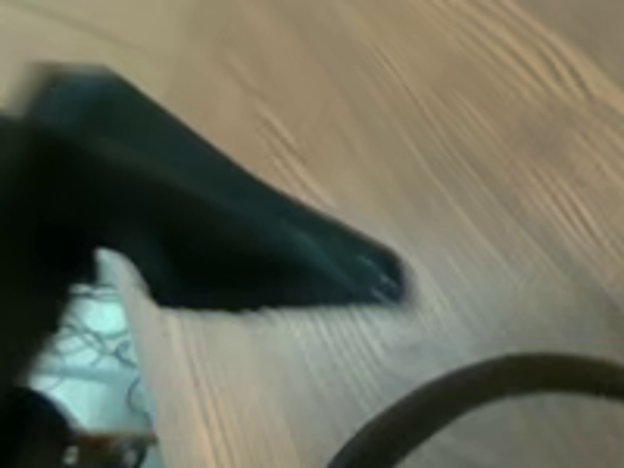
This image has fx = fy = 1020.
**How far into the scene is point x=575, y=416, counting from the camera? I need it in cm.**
41.2cm

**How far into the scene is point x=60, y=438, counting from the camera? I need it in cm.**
22.2cm

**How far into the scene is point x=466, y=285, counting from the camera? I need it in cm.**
49.2cm

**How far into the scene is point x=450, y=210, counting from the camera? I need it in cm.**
51.7cm

